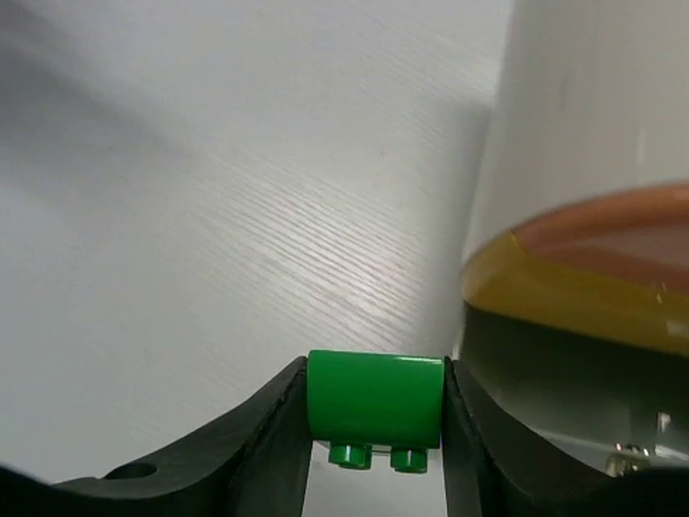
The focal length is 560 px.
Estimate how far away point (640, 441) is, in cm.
26.0
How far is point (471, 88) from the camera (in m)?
0.379
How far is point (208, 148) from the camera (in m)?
0.355
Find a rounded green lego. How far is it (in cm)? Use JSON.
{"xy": [368, 400], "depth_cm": 12.9}
